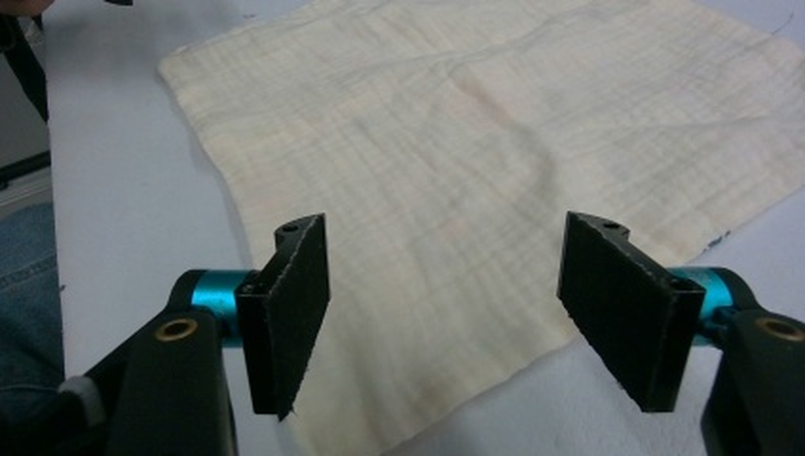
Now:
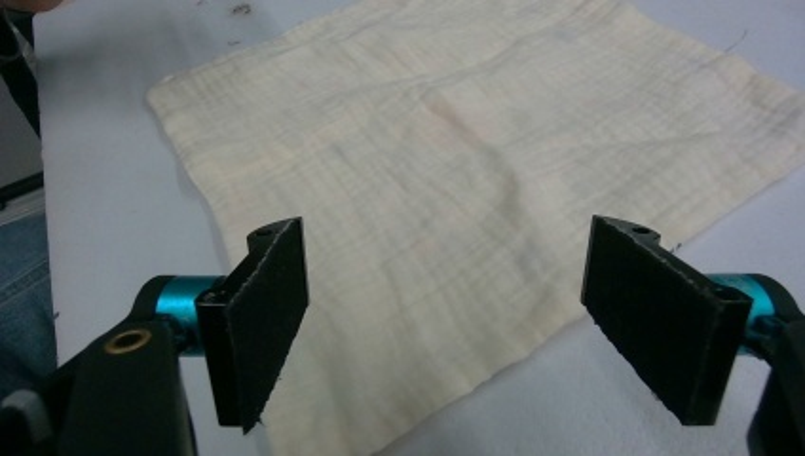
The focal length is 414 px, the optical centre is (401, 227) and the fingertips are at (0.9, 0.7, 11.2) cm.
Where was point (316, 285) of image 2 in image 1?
[338, 264]
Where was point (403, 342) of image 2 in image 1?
[432, 326]
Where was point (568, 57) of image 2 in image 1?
[603, 37]
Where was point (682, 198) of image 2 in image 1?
[731, 183]
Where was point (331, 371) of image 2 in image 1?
[355, 353]
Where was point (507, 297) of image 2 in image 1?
[545, 281]
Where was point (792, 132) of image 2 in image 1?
out of view
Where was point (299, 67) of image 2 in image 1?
[318, 40]
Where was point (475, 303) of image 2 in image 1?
[510, 286]
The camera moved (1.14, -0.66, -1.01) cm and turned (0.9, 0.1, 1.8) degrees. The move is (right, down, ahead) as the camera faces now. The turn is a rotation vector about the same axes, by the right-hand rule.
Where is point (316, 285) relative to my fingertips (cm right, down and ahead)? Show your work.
In image 1: (338, 264)
Lens distortion: small
Without the rotation = (338, 264) rotated by (-0.9, -0.1, -1.8) degrees = (338, 273)
Shift in x = 338 − 316 = 22 px
Pixels from centre = 338 − 401 = -63 px
Depth = (focal length × move right − pixels from centre × move ahead) / shift = (414 × 1.14 − (-63) × (-1.01)) / 22 = (471.96 − 63.63) / 22 = 408.33 / 22 = 18.6 cm
Right of the camera = (x − centre x) × depth / focal length = (316 − 401) × 18.6 / 414 = -3.8 cm
Down from the camera = (y − centre y) × depth / focal length = (285 − 227) × 18.6 / 414 = 2.6 cm
From the fingertips = (right, down, depth) − fingertips = (-3.8, 2.6, 18.6) − (0.9, 0.7, 11.2) = (-4.7, 1.9, 7.4) cm
Between the fingers? no
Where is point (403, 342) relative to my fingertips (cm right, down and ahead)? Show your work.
In image 1: (432, 326)
Lens distortion: small
Without the rotation = (432, 326) rotated by (-0.9, -0.1, -1.8) degrees = (435, 332)
Shift in x = 435 − 403 = 32 px
Pixels from centre = 435 − 401 = 34 px
Depth = (focal length × move right − pixels from centre × move ahead) / shift = (414 × 1.14 − 34 × (-1.01)) / 32 = (471.96 − (-34.34)) / 32 = 506.3 / 32 = 15.8 cm
Right of the camera = (x − centre x) × depth / focal length = (403 − 401) × 15.8 / 414 = 0.1 cm
Down from the camera = (y − centre y) × depth / focal length = (342 − 227) × 15.8 / 414 = 4.4 cm
From the fingertips = (right, down, depth) − fingertips = (0.1, 4.4, 15.8) − (0.9, 0.7, 11.2) = (-0.8, 3.7, 4.6) cm
Between the fingers? no
